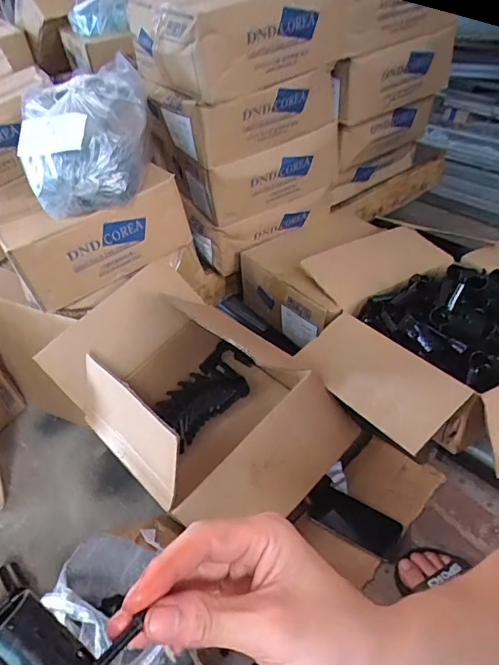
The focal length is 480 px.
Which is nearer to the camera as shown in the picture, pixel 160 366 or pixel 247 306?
pixel 160 366

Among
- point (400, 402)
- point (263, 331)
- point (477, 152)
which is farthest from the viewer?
point (477, 152)

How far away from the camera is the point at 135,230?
35.12 inches

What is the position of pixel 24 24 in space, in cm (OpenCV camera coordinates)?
(-74.5, -102.0, 157.6)

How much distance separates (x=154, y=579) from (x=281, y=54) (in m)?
0.971

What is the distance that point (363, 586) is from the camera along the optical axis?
0.737m

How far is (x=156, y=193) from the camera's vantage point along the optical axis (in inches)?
35.43

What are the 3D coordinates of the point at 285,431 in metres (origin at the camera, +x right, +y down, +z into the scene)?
(0.058, 0.161, 0.770)

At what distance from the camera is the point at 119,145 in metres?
0.810

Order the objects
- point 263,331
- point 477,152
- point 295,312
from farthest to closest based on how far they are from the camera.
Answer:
point 477,152 > point 263,331 > point 295,312

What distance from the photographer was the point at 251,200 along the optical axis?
41.57 inches

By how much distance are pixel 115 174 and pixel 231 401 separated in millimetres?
466

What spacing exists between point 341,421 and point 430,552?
0.233m

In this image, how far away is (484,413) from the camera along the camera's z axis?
705mm

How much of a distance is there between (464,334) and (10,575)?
0.828 meters

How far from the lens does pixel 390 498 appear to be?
2.725 ft

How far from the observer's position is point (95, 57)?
1.294 m

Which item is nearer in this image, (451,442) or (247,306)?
(451,442)

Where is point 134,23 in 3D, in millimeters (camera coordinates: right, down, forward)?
(-233, -624, 962)

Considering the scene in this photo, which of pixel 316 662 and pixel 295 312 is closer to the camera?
pixel 316 662

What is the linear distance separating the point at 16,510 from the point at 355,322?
71.5cm

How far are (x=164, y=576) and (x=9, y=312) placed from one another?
2.932ft

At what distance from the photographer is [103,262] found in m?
0.893
